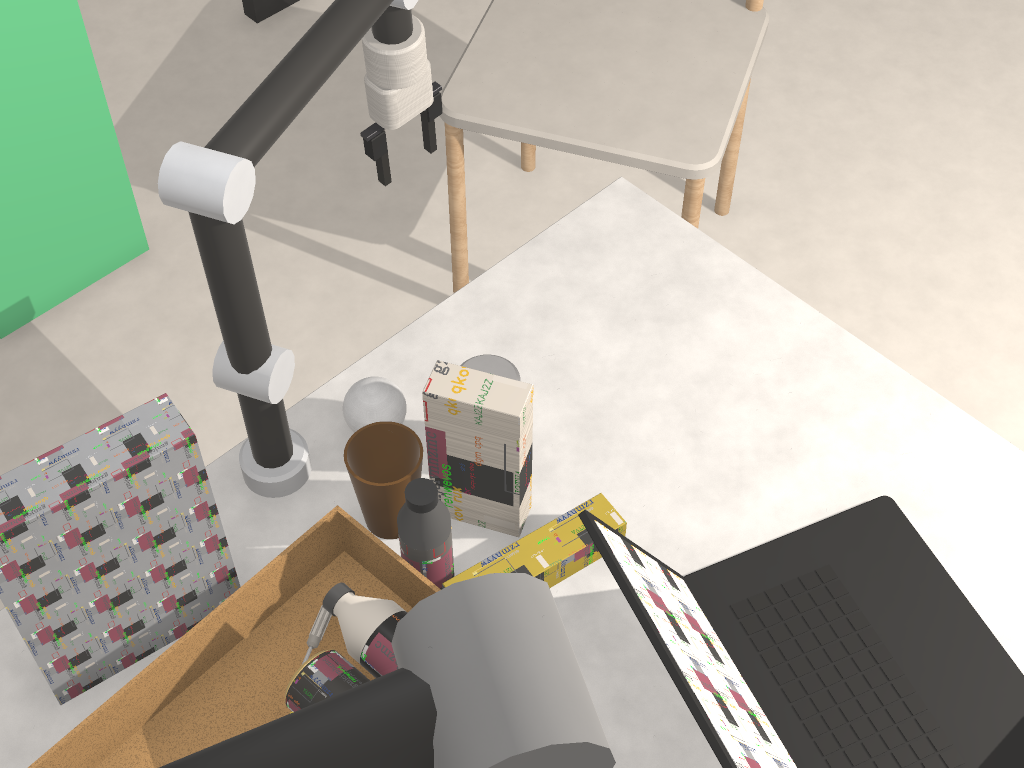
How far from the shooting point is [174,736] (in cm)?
129.4

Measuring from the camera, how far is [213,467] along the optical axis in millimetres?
1484

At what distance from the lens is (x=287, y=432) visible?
1419 mm

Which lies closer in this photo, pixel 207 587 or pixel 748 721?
pixel 748 721

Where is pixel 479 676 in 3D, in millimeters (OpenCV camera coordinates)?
(-14, 128, 623)

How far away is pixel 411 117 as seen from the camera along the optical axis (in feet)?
4.953

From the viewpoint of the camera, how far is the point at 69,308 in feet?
8.231

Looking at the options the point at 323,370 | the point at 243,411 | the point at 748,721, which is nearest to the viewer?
the point at 748,721

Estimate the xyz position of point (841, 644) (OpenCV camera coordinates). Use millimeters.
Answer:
(311, 246, 1341)

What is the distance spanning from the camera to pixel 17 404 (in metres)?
2.376

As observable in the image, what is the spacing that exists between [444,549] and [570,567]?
5.31 inches

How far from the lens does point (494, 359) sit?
141.6cm

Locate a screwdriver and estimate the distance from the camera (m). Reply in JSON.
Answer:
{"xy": [317, 631], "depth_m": 1.347}

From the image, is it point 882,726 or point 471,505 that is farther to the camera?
point 471,505

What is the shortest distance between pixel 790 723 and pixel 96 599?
24.77 inches

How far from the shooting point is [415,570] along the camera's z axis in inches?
51.93

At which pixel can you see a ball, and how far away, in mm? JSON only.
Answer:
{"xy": [373, 403], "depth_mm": 1456}

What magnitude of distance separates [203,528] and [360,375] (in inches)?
13.52

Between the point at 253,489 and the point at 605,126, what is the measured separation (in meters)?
0.918
